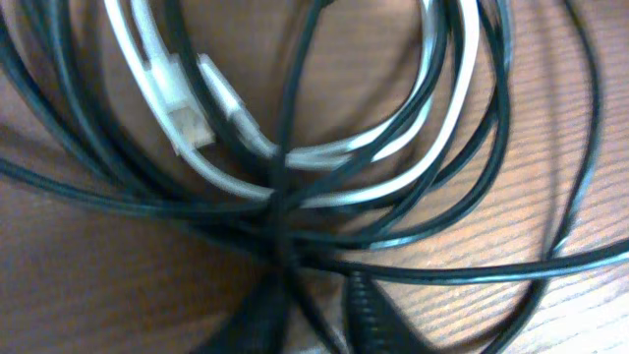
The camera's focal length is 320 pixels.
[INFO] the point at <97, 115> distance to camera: 8.7 cm.
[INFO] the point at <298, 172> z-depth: 10.3 cm.
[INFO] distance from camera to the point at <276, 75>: 10.5 cm.
